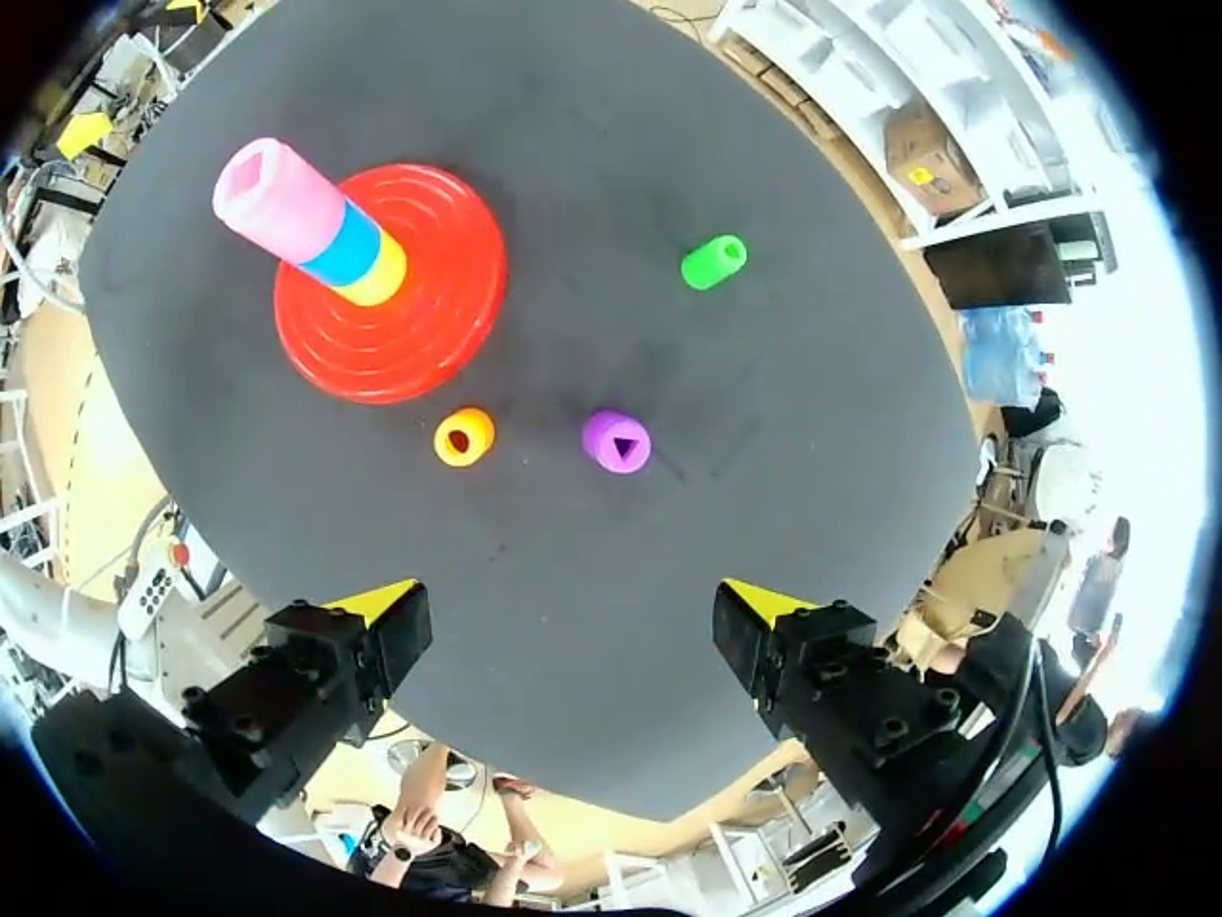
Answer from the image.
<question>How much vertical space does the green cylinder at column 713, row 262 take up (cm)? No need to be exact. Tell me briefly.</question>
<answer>It's 5cm tall.</answer>
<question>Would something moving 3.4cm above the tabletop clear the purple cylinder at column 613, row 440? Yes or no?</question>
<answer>no</answer>
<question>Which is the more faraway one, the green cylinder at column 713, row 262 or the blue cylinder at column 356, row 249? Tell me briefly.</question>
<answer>Probably the green cylinder.</answer>
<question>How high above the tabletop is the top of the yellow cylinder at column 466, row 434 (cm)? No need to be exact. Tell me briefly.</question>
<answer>It reaches 5cm.</answer>
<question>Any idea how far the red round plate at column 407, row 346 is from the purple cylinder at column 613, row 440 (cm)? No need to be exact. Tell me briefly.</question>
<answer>Roughly 14cm.</answer>
